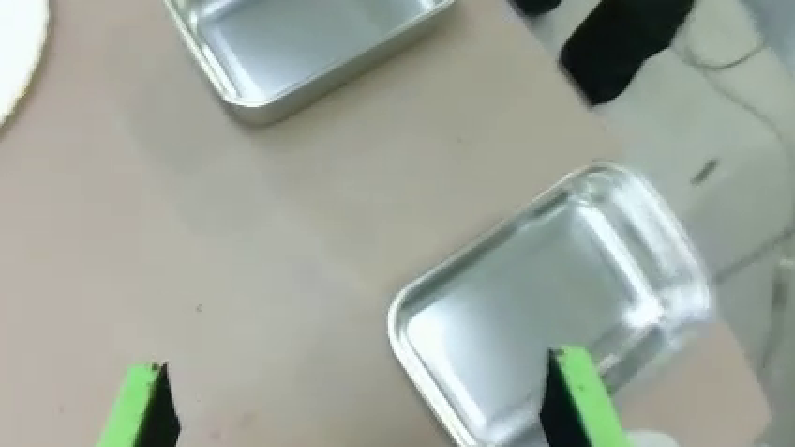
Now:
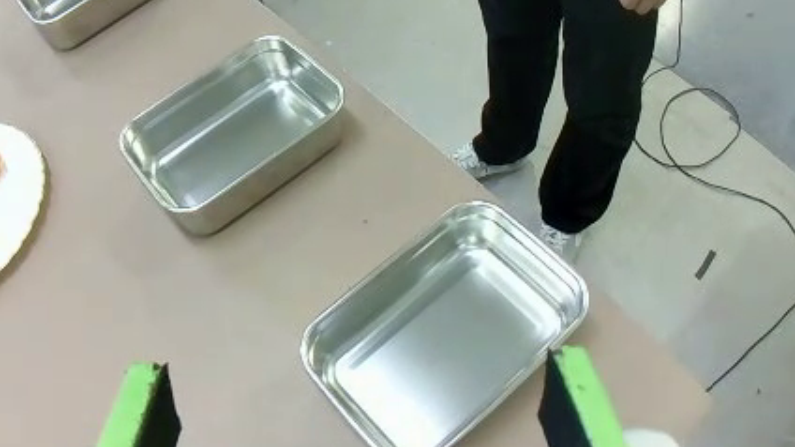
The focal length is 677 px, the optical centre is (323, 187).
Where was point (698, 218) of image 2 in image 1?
[706, 123]
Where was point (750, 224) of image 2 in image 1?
[754, 142]
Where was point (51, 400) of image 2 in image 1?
[48, 317]
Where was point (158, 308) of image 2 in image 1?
[191, 213]
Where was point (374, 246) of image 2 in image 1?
[468, 176]
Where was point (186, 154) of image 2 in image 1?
[238, 7]
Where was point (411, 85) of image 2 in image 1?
out of view
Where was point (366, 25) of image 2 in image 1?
out of view
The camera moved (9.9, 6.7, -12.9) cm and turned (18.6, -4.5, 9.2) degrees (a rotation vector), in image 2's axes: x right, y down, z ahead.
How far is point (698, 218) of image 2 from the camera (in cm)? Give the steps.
Match in image 1: (706, 123)
Lens distortion: too large to triangulate
Depth by eye: about 146.0 cm
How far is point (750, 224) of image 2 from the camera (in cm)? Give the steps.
Match in image 1: (754, 142)
Lens distortion: too large to triangulate
Depth by eye: about 142.7 cm
